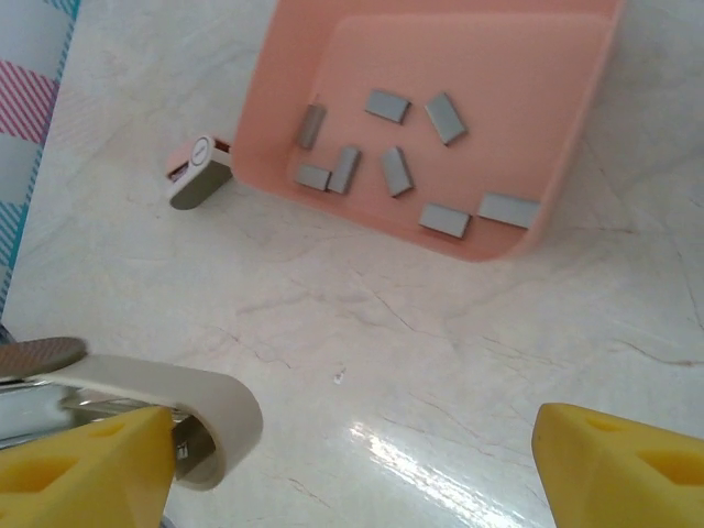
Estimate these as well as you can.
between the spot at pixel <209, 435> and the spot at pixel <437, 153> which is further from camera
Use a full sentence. Measured from the camera, the farther of the spot at pixel <209, 435> and the spot at pixel <437, 153> is the spot at pixel <437, 153>.
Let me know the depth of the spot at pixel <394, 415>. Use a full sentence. The spot at pixel <394, 415> sits 22.5 cm from the camera.
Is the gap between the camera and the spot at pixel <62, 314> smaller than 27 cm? no
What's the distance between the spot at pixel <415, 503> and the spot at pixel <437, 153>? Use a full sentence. The straight-line distance between the spot at pixel <415, 503> and the spot at pixel <437, 153> is 17.8 cm.
